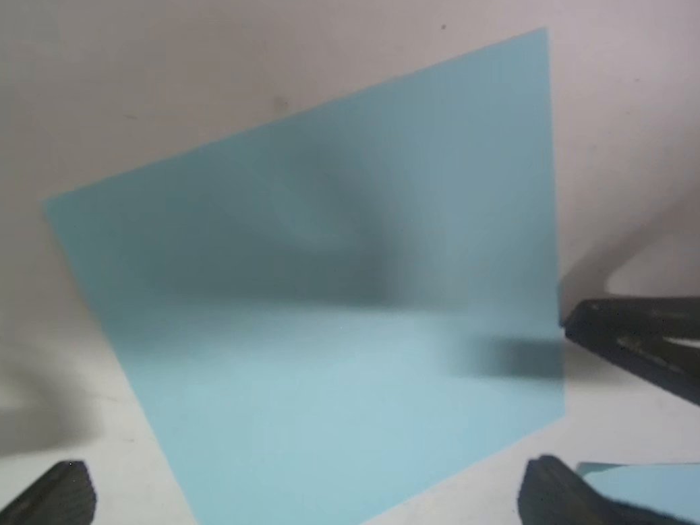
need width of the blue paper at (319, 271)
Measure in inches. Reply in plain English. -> The width across the blue paper at (319, 271) works out to 4.6 in.
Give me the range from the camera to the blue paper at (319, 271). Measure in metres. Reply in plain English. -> From the lens, the blue paper at (319, 271) is about 0.111 m away.
